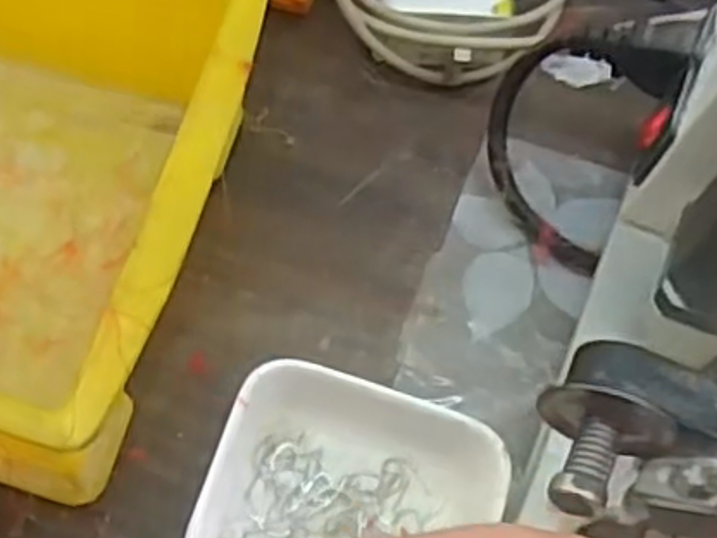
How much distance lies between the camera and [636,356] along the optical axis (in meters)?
0.20

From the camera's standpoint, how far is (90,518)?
296mm

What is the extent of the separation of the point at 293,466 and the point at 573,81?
0.644ft

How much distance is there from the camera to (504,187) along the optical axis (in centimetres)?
37.0

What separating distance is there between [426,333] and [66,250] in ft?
0.43

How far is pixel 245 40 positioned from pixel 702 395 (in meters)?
0.17

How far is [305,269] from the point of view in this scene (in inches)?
13.85

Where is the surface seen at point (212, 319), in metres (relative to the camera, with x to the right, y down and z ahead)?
(-0.051, 0.018, 0.338)

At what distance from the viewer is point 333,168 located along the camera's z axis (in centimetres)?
37.5

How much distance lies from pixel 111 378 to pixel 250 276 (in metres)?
0.11

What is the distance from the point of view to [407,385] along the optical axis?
338mm

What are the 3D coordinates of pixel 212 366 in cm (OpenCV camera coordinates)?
(-5.0, 3.4, 32.9)

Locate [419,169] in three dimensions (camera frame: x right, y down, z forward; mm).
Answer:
(21, -37, 382)

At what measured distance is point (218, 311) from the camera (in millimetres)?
339

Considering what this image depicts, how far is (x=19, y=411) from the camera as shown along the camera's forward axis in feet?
0.78

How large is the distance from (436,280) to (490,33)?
0.10 meters

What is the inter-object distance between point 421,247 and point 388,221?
0.01 meters

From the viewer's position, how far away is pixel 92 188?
0.35 metres
